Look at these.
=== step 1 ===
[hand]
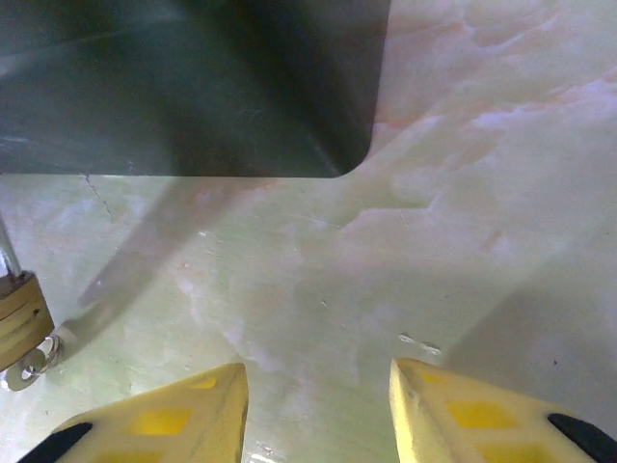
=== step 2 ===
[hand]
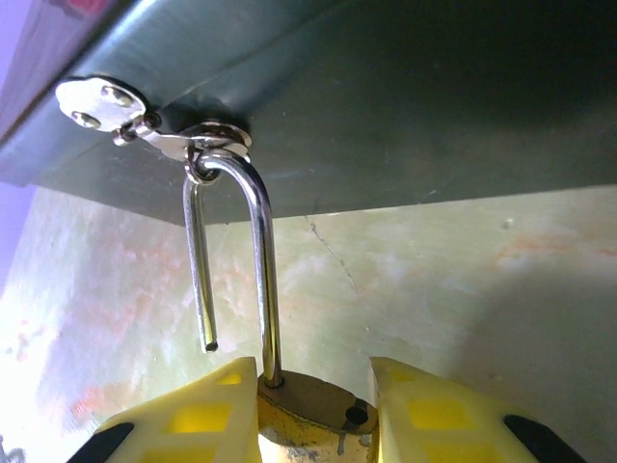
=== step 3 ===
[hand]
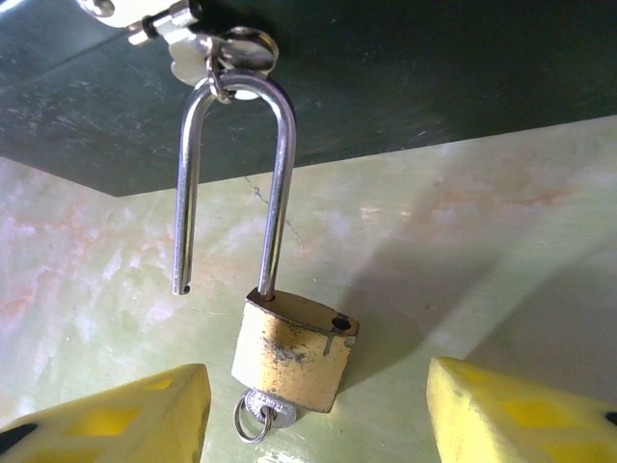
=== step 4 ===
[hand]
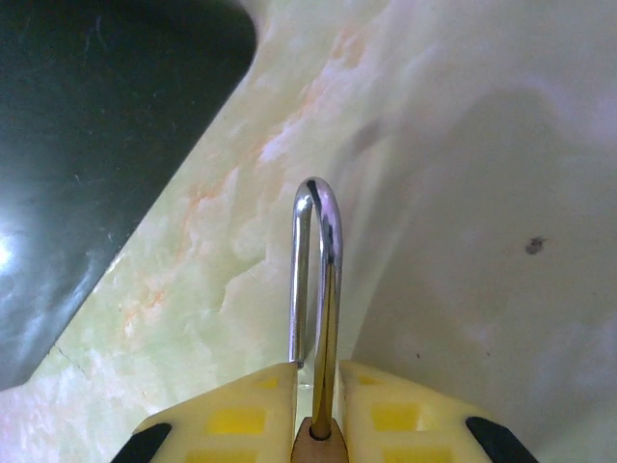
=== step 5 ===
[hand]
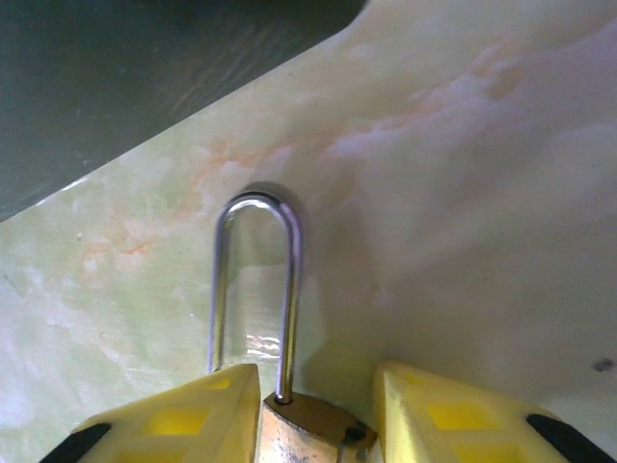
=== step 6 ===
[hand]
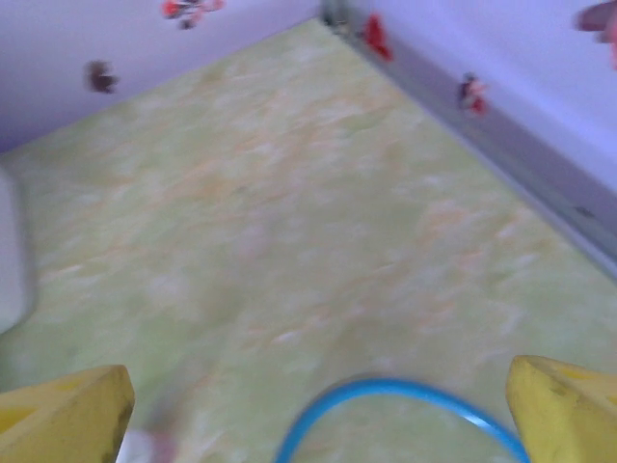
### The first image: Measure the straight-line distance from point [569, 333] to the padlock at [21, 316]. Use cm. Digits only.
16.5

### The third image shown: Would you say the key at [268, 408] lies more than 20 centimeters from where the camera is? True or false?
False.

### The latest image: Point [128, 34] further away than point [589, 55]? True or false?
True.

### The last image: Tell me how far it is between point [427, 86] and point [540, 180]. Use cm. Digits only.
18.4

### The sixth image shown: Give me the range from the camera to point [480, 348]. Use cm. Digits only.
23.7

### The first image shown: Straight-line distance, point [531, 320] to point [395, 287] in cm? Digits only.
3.4

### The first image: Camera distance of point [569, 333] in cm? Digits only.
8.7

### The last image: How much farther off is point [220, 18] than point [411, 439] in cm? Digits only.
24.8

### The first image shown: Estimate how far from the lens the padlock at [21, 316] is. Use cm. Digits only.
12.7

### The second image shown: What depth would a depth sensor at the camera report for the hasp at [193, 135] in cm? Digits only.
7.6

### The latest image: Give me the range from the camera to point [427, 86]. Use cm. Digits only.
43.5

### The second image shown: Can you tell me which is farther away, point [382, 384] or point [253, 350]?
point [253, 350]

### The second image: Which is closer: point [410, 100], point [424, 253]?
point [410, 100]

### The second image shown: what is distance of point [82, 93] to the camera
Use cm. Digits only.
6.7

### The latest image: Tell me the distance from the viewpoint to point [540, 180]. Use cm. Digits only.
31.5

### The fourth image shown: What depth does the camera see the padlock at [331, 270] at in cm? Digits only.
7.8

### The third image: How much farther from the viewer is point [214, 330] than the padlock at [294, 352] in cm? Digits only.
4.1

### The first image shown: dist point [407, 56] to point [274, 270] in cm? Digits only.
8.2

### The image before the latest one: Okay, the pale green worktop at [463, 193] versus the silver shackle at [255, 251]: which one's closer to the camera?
pale green worktop

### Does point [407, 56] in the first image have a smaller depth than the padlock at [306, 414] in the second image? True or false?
False.

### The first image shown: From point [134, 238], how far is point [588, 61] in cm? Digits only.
15.9

